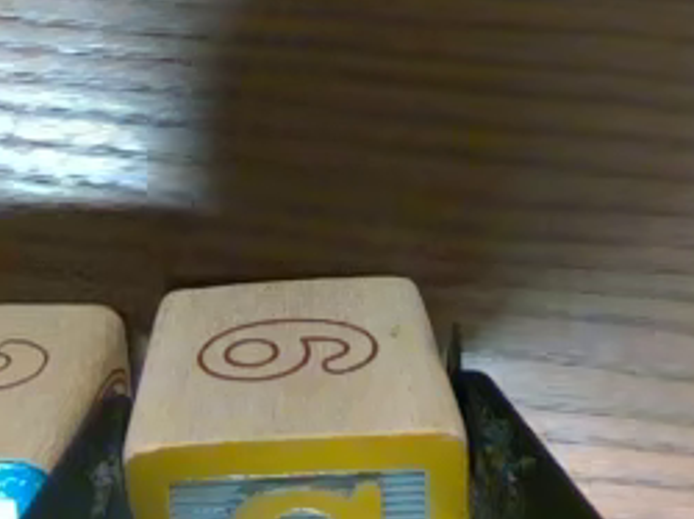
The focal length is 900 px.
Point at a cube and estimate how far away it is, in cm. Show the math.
Location: (295, 437)
Opposite edges: (126, 459), (464, 459)
Size in pixels = 464 - 126 = 338 px
Real size ~ 2.9 cm
Distance from the camera = focal length * real size / size in pixels = 900 * 2.9 / 338 = 7.7 cm
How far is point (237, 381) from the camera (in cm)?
8.5
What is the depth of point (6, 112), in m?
0.101
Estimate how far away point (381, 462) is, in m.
0.077
